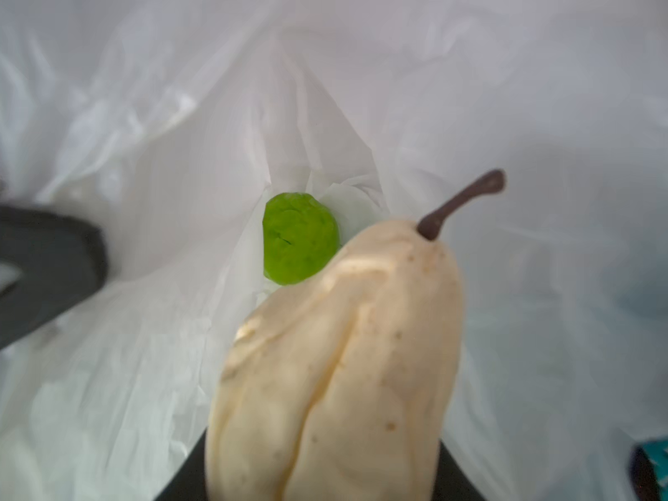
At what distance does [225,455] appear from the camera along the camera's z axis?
6.1cm

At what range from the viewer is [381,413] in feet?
0.213

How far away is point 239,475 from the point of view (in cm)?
6.0

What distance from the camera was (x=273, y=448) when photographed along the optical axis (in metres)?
0.063

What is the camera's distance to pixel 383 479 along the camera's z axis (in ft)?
0.200

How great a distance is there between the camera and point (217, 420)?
0.065 m

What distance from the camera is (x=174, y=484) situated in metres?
0.057

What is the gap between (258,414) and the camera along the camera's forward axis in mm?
65
